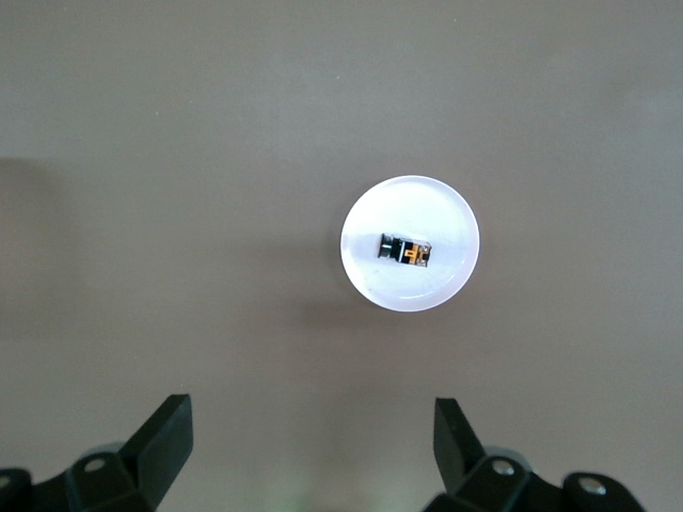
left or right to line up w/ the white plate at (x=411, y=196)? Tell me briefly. Easy: right.
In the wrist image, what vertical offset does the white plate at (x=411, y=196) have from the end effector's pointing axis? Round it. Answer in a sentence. It's 4 inches up.
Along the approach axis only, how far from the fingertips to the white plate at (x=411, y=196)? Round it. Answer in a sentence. I'd say 16 inches.
